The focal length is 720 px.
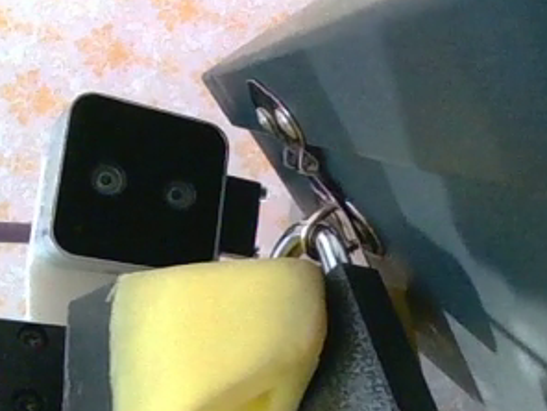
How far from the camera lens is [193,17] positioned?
33.44 inches

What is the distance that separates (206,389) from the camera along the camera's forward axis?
10.0 cm

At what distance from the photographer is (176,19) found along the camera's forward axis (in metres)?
0.845

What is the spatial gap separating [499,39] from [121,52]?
2.673ft

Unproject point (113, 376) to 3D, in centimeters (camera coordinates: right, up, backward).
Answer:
(-2.3, -2.5, -10.8)

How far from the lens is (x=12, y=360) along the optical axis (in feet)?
0.516

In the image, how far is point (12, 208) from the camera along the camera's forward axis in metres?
0.784

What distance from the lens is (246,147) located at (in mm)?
847

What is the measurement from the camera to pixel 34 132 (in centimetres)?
79.8

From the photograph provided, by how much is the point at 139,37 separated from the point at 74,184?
0.685 m

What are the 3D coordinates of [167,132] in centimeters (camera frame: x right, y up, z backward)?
(-2.6, 1.8, -19.2)

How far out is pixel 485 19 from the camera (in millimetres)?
48

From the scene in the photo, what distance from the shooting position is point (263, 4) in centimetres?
86.7

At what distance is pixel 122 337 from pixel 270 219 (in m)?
0.659

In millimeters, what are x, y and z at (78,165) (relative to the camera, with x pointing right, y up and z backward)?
(-45, 9, -181)

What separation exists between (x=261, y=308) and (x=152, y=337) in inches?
0.68

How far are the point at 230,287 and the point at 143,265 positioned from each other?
0.082 meters

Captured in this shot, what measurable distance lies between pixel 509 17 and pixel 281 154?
0.270 ft
